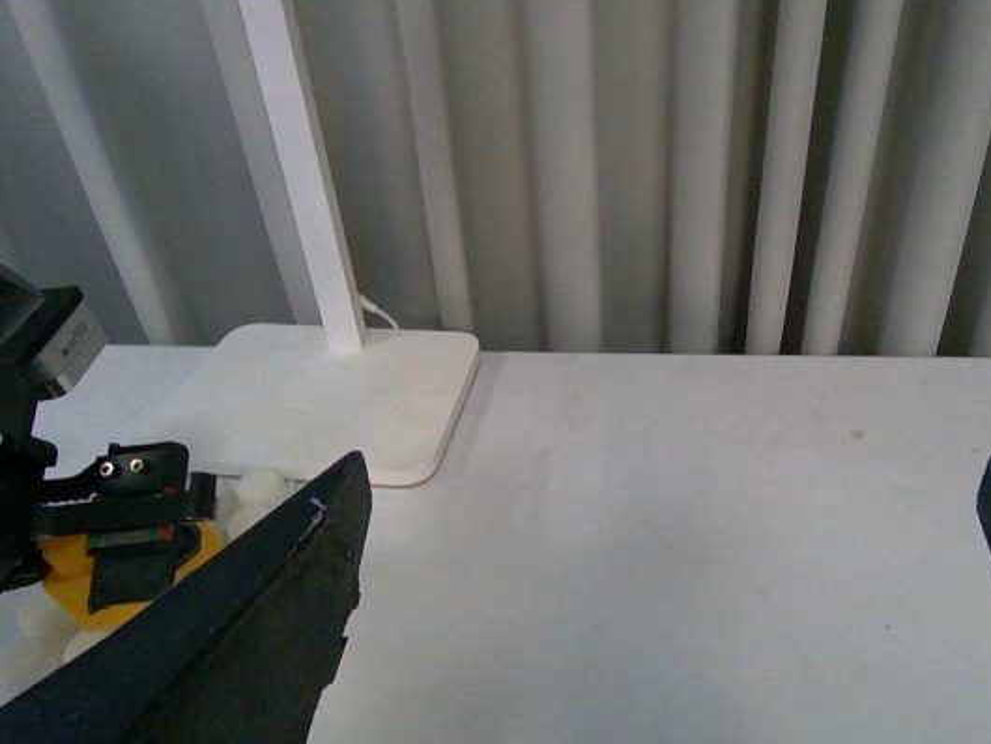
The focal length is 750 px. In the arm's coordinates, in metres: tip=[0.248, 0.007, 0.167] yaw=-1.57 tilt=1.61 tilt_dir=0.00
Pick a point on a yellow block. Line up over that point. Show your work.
Yellow block: pixel (64, 569)
Spot straight below the gripper: below the picture
Gap right in the picture ≈ -0.217 m
Gap up in the picture ≈ 0.124 m
Picture right, in the arm's axes = (cos(yaw), sin(yaw)) = (cos(-1.57), sin(-1.57)) = (0.001, -1.000)
Picture up, in the arm's axes = (-sin(yaw), cos(yaw)) = (1.000, 0.001)
Move = gap right · picture right + gap up · picture up = -0.217 · (0.001, -1.000) + 0.124 · (1.000, 0.001) = (0.124, 0.217) m
Target = tip + move = (0.248, 0.007) + (0.124, 0.217) = (0.372, 0.224) m
Distance to move = √(0.124² + 0.217²) = 0.250 m
Lined up to begin with (within 0.02 m)? 0.250 ≥ 0.02, so no
